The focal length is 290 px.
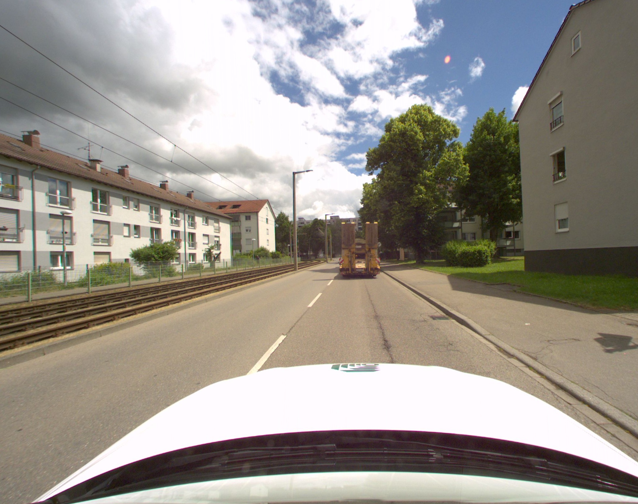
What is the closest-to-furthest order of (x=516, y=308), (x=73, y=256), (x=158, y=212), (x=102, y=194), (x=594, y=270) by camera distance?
(x=516, y=308) < (x=594, y=270) < (x=73, y=256) < (x=102, y=194) < (x=158, y=212)

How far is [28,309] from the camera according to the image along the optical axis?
11.2 meters

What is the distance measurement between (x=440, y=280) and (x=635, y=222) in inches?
288

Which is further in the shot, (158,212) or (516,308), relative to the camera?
(158,212)

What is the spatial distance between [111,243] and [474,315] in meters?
32.0

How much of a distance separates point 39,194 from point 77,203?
2.77 metres

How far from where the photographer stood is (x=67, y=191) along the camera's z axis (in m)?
25.9

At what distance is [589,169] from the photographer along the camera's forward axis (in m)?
11.3

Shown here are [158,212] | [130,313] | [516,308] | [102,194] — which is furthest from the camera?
[158,212]

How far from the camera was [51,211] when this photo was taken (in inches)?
951

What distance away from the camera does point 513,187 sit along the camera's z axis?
24.8 meters

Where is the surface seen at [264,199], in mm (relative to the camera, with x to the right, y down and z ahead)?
(-13249, -13018, 76153)

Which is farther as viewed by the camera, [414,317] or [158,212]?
[158,212]

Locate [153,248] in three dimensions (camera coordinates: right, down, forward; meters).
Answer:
(-15.14, -0.29, 29.24)

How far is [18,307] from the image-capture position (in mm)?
11822

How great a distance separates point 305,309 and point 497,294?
5873 mm

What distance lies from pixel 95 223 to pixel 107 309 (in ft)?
71.5

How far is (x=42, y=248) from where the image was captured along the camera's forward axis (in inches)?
925

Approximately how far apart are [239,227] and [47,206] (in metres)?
46.2

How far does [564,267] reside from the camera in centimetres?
1301

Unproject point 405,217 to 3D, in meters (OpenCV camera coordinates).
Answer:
(8.34, -3.23, 26.98)

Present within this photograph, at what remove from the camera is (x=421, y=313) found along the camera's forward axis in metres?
7.09

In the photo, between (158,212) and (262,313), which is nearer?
(262,313)
